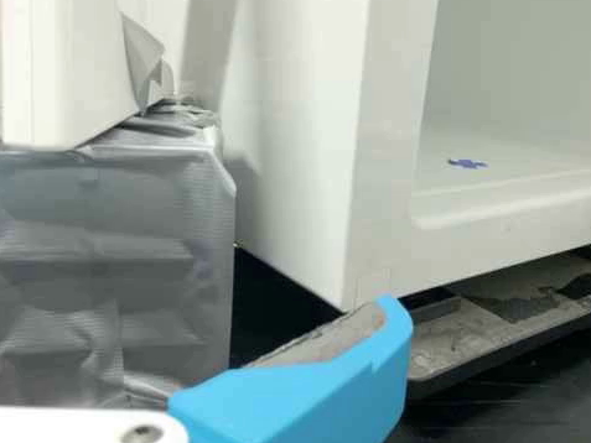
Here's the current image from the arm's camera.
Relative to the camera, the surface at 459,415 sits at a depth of 23.2 centimetres.
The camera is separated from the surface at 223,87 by 28.1 centimetres.
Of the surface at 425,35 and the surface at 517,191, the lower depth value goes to the surface at 425,35.
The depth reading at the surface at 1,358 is 20.4 centimetres.
